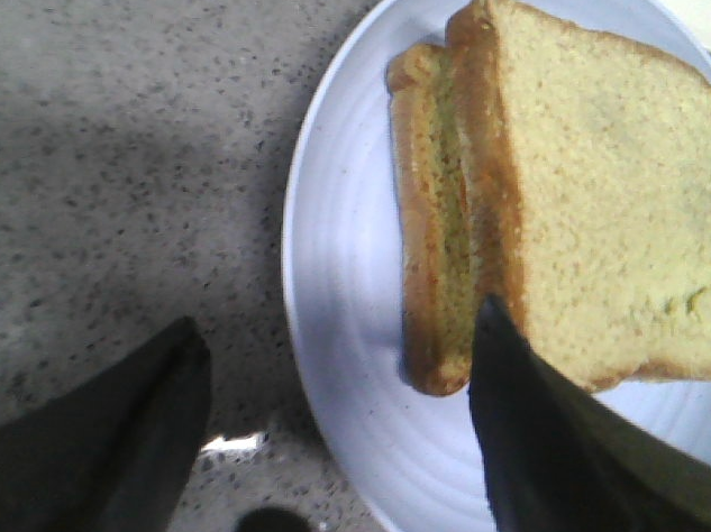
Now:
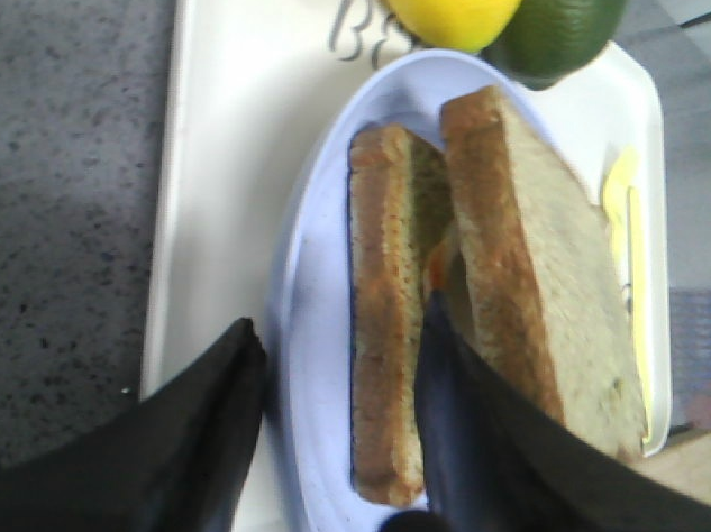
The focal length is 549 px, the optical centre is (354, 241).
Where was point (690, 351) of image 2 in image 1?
out of view
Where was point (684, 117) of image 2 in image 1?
out of view
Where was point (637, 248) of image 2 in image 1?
out of view
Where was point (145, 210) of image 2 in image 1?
out of view
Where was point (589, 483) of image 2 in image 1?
on the gripper
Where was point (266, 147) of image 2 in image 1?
out of view
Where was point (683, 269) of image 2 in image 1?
out of view
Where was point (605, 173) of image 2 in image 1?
out of view
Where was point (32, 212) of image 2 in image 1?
out of view
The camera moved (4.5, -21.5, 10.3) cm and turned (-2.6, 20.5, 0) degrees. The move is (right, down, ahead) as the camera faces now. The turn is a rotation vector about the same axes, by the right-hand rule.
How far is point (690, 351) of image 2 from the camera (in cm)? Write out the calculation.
Match in image 1: out of view, so can't triangulate
Estimated depth ≈ 48.2 cm
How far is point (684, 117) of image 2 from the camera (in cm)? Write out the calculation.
Match in image 1: out of view, so can't triangulate
Estimated depth ≈ 52.3 cm
